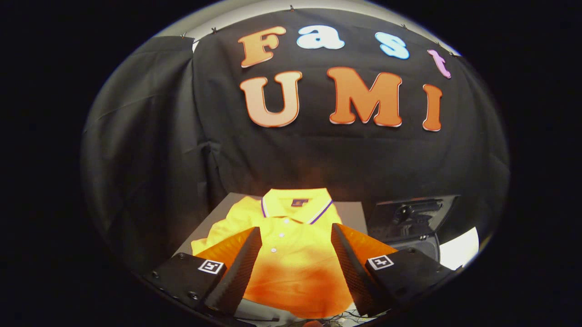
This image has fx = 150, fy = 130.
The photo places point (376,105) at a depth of 0.569 m.
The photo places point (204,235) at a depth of 0.284 m.
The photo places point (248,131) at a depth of 0.744 m.
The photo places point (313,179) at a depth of 0.796 m.
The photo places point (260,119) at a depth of 0.693 m.
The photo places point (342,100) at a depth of 0.590 m.
